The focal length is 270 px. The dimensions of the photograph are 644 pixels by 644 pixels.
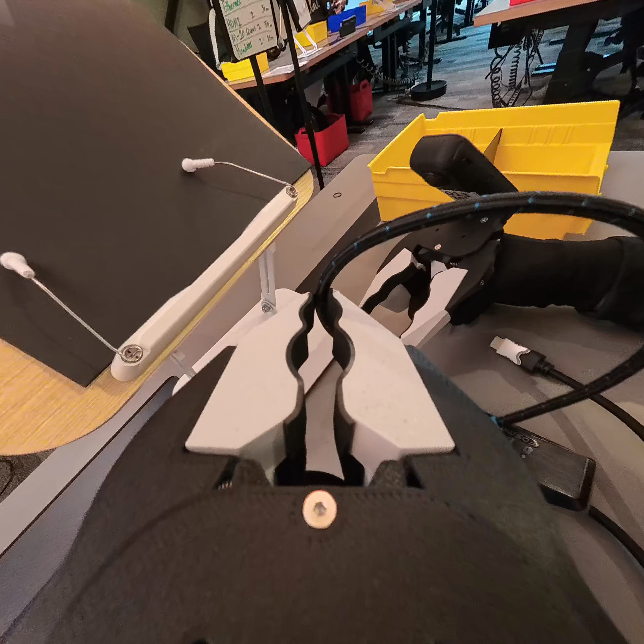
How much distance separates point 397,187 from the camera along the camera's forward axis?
42.8 centimetres

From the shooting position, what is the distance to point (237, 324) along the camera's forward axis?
41.2 centimetres

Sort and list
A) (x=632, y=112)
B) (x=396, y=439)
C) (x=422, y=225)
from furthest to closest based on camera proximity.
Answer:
(x=632, y=112) → (x=422, y=225) → (x=396, y=439)

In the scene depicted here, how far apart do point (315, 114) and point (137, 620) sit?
3.061 m

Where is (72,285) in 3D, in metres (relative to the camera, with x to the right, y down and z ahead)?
(-0.161, -0.023, 0.174)

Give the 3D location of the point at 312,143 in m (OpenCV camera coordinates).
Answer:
(-0.049, -0.908, 1.376)

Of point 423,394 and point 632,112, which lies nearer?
point 423,394

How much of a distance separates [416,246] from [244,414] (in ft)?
0.858

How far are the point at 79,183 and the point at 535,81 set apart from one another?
3.903 meters

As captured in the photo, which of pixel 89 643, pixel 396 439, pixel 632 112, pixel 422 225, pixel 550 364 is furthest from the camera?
pixel 632 112

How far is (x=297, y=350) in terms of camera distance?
99mm

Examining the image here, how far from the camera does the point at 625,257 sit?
0.240 metres

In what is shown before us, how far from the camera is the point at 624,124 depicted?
175.5 cm

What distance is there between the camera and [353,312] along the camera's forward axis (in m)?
0.113

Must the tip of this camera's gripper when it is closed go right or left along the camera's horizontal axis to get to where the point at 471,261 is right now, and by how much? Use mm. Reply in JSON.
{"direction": "right", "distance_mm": 130}

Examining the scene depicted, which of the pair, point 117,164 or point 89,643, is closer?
point 89,643

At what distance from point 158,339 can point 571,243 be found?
36.3 centimetres

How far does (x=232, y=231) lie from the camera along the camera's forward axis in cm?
23.3

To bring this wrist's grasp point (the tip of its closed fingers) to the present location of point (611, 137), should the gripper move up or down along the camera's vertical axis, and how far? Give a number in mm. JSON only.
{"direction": "up", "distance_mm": 256}

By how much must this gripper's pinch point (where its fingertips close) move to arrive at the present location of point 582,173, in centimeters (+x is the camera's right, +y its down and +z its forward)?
(41.6, -22.2, 28.1)

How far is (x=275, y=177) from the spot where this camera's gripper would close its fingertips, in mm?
184

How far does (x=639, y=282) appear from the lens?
0.784 ft

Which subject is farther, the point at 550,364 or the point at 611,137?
the point at 611,137

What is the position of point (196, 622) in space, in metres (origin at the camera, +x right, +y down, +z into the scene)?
(-0.017, 0.042, 0.038)

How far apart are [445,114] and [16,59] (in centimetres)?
56.5

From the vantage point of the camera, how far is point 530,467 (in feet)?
0.631

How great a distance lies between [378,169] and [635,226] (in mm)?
426
